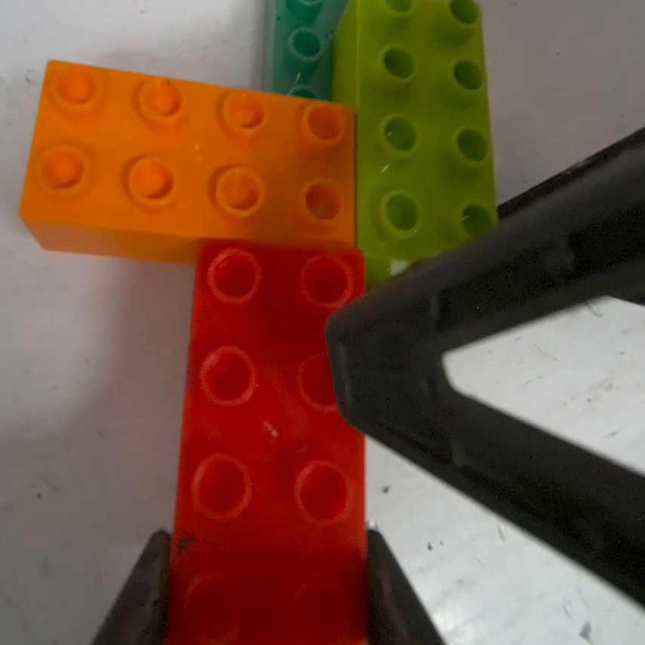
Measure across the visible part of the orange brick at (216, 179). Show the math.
Physical span: about 6.3 cm
Edge pixels: (30, 151), (355, 201)
Span in the image = sqrt((355 - 30)^2 + (201 - 151)^2) = 329 px
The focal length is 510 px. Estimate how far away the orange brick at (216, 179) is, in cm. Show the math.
Distance = focal length * physical span / span in the image = 510 * 6.3 / 329 = 9.8 cm
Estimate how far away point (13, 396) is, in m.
0.12
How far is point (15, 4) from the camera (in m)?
0.14
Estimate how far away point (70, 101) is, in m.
0.10
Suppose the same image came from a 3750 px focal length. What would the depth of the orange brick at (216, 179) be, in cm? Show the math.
Distance = focal length * physical span / span in the image = 3750 * 6.3 / 329 = 71.8 cm
